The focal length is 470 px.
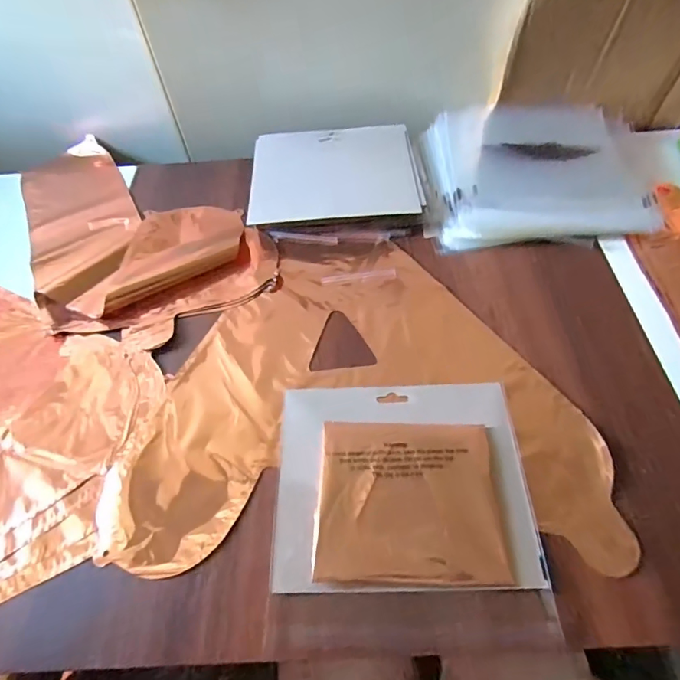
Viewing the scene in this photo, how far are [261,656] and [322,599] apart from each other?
5.3cm

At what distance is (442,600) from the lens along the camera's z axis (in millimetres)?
316

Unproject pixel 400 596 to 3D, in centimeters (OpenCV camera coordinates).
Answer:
(4.2, 17.7, 32.2)

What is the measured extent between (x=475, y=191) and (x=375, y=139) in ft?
0.541

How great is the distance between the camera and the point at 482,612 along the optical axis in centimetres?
31.0

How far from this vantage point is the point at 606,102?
0.593 meters

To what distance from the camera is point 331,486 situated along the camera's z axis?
1.197ft

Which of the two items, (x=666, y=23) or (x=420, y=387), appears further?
(x=666, y=23)

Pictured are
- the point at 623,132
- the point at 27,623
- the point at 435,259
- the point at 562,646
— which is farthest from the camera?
the point at 623,132

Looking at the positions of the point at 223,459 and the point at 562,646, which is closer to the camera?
the point at 562,646

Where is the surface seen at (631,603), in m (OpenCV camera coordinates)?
(0.199, 0.180, 0.318)

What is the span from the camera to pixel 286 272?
0.510 m

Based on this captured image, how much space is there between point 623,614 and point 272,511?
0.255 meters

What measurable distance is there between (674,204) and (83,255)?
0.693 metres

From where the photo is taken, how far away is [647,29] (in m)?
0.516

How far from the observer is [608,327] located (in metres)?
0.450

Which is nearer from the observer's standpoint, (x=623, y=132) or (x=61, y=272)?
(x=61, y=272)

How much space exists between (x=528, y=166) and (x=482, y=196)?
0.246 ft

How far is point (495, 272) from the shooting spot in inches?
19.47

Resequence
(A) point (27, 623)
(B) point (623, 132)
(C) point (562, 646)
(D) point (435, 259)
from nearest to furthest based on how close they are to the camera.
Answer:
1. (C) point (562, 646)
2. (A) point (27, 623)
3. (D) point (435, 259)
4. (B) point (623, 132)

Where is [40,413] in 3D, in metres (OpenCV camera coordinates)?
(-0.276, 0.067, 0.428)

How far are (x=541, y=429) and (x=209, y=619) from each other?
0.291 metres

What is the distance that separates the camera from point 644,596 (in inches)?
12.58
